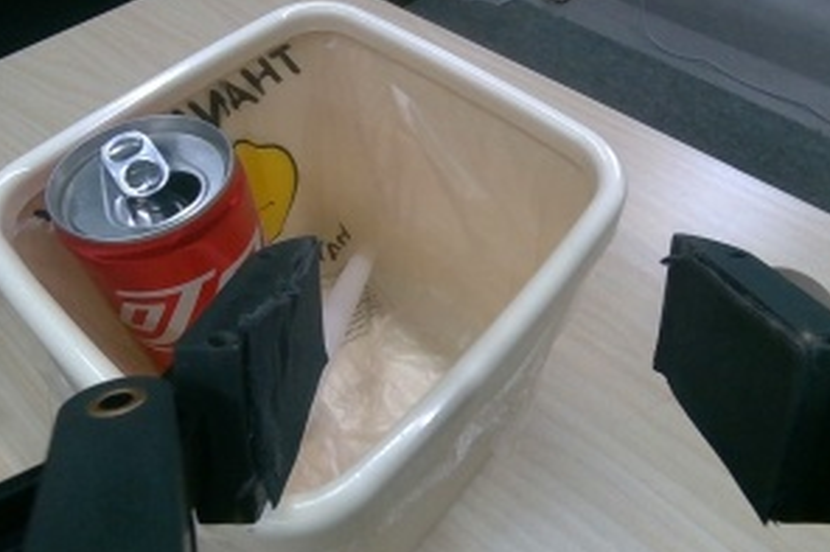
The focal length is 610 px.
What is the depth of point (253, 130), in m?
0.26
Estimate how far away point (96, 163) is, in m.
0.19
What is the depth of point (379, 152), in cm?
28.2
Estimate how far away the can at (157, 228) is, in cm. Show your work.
Real span ≈ 5.3 cm
Opposite edges: (92, 278), (240, 167)
Span in the image = sqrt((240 - 92)^2 + (278 - 167)^2) = 185 px
Depth = focal length * real span / span in the image = 610 * 5.3 / 185 = 17.5 cm
